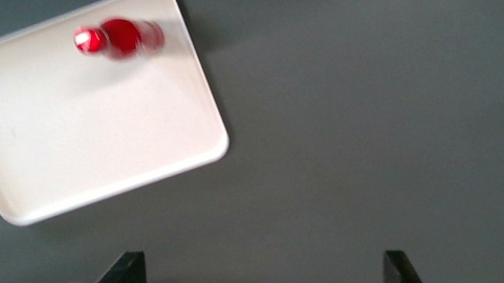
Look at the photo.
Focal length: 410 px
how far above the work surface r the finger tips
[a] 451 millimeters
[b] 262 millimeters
[a]

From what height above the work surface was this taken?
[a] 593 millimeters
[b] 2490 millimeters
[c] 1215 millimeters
[a]

